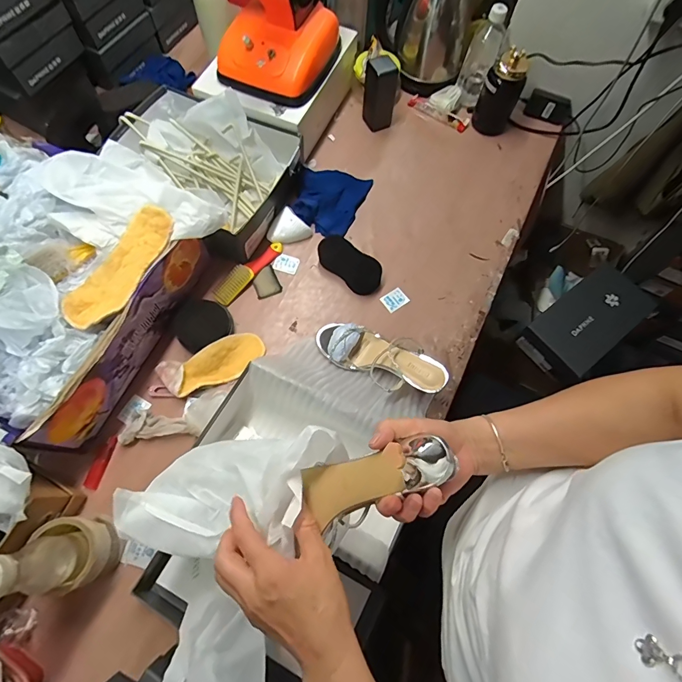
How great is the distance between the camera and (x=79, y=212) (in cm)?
57.2

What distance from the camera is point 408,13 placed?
0.810 meters

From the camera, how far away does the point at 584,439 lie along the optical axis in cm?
37.2

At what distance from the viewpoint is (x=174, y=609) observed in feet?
1.746

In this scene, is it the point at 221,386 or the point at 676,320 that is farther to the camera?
the point at 676,320

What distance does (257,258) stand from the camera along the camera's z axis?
2.401 ft

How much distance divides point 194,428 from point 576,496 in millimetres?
507

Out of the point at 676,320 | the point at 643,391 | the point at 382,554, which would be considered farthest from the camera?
the point at 676,320

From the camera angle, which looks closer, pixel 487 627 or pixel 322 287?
pixel 487 627

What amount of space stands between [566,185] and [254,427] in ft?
3.174

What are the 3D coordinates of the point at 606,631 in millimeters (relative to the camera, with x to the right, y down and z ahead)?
(145, 159, 215)

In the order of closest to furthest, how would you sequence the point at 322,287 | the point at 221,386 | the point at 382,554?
1. the point at 382,554
2. the point at 221,386
3. the point at 322,287

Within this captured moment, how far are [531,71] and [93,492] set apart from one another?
1139 millimetres

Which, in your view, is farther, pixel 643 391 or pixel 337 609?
pixel 643 391

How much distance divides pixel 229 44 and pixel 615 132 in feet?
2.646

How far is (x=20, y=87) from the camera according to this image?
2.361ft

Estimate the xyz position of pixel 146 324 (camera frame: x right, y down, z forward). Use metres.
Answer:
(-0.304, -0.026, 0.613)

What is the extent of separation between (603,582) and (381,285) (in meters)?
0.571

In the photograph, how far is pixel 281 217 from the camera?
2.419ft

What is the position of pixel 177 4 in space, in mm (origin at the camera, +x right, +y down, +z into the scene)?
(-366, -754, 881)

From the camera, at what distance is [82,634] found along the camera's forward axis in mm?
518

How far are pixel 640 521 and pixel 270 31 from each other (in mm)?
854

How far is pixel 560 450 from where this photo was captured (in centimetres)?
37.8
